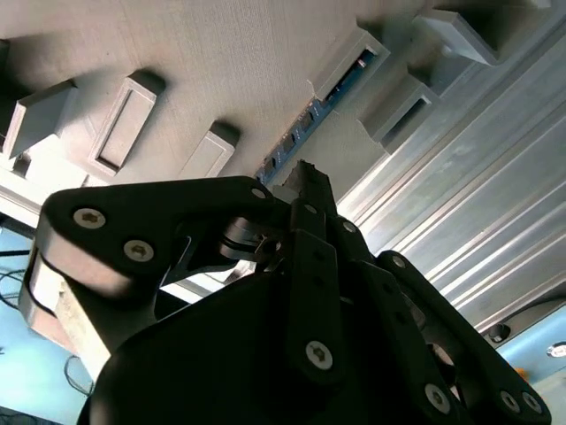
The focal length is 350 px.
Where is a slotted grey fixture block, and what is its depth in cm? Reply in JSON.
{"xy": [142, 88], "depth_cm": 17.4}
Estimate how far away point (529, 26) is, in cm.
13.7
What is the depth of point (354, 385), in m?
0.072
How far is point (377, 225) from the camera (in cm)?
23.9
